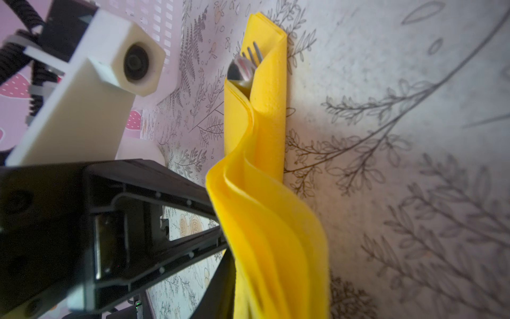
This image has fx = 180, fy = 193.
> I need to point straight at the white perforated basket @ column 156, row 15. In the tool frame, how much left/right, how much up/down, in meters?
left by 0.111 m, then up by 0.132 m
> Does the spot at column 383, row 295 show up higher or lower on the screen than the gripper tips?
lower
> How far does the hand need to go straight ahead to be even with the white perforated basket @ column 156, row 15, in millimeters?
about 202 mm
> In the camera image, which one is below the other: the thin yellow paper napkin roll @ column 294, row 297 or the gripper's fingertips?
the thin yellow paper napkin roll @ column 294, row 297
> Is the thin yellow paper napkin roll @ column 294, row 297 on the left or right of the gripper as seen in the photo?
right
